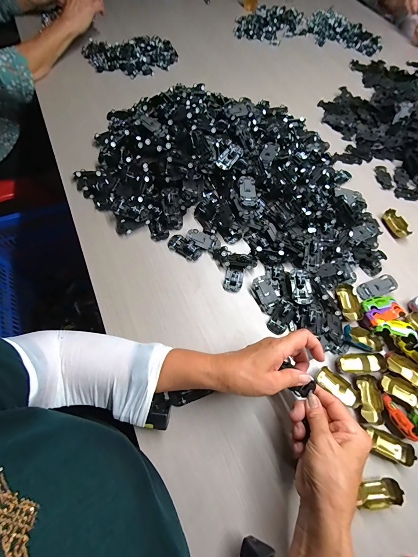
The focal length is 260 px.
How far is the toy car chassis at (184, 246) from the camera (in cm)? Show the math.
Opposite edges: (169, 238), (200, 257)
Actual size ≈ 6.5 cm
Apparent size = √((200 - 169)² + (257 - 238)²) = 36 px
Distance = focal length · actual size / apparent size = 260 · 6.5 / 36 = 46.9 cm
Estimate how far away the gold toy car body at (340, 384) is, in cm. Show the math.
Opposite edges: (318, 371), (360, 403)
Actual size ≈ 7.7 cm
Apparent size = √((360 - 318)² + (403 - 371)²) = 53 px
Distance = focal length · actual size / apparent size = 260 · 7.7 / 53 = 37.8 cm
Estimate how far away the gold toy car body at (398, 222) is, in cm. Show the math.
Opposite edges: (386, 210), (405, 238)
Actual size ≈ 6.8 cm
Apparent size = √((405 - 386)² + (238 - 210)²) = 34 px
Distance = focal length · actual size / apparent size = 260 · 6.8 / 34 = 52.0 cm
